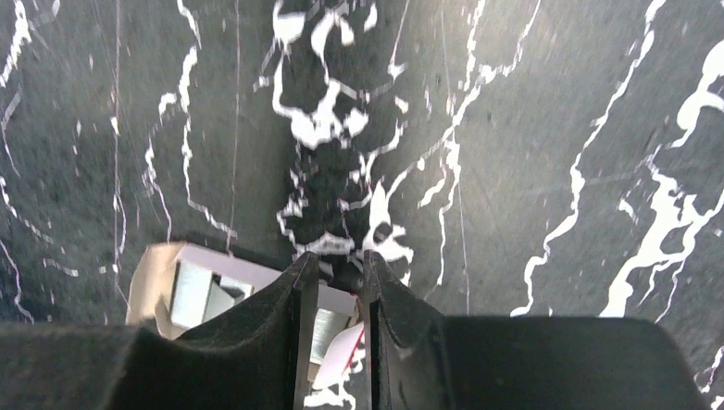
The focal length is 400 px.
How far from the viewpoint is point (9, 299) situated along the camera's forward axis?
163 mm

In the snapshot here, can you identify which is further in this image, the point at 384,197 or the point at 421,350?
the point at 384,197

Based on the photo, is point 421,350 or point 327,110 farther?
point 327,110

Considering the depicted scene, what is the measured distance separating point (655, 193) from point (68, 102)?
7.78 inches

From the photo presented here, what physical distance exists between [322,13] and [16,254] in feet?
0.49

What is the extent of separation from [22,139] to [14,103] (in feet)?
0.04

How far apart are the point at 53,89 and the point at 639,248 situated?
0.21 meters

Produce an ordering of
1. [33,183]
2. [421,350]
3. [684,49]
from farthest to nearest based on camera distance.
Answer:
[33,183] → [684,49] → [421,350]

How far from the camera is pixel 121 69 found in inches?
4.84

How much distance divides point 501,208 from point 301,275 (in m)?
0.07

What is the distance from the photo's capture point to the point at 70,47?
0.12 metres

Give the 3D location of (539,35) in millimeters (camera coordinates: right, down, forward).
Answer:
(51, -49, 117)

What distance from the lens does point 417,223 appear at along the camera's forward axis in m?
0.14

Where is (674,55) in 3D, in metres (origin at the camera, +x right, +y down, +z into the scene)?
(0.092, -0.044, 0.118)

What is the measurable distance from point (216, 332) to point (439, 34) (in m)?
0.10

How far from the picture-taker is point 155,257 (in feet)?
0.49

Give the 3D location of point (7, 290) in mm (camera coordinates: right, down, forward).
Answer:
(-145, 35, 161)

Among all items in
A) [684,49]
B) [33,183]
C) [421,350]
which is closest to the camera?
[421,350]

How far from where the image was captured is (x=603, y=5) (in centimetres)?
11.3

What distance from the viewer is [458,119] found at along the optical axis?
128 mm

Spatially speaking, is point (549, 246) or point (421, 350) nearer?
point (421, 350)

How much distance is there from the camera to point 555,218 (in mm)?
142

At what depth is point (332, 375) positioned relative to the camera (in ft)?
0.56
